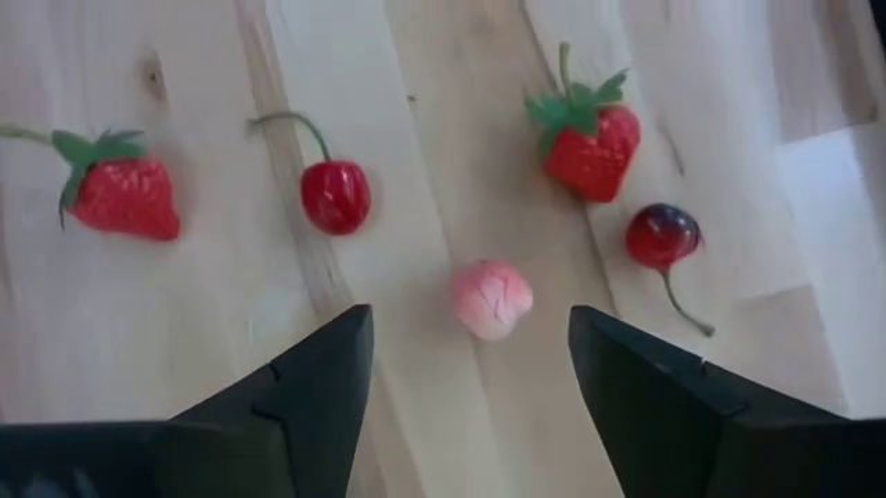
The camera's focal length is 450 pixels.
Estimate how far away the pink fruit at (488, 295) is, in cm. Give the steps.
Physical size ≈ 2.6 cm
Opposite edges: (463, 267), (515, 324)
Size in pixels = √((515 − 463)² + (324 − 267)²) = 77 px
Depth = focal length × physical size ÷ size in pixels = 450 × 2.6 ÷ 77 = 15.2 cm
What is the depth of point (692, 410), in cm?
6.5
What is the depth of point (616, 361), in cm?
8.6
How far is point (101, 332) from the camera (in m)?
0.165
